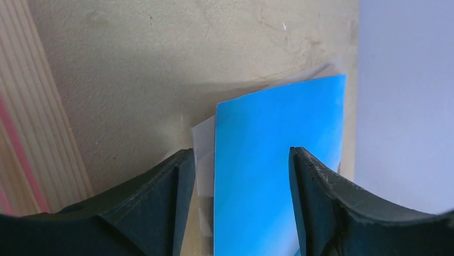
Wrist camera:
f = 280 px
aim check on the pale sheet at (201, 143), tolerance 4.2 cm Yes.
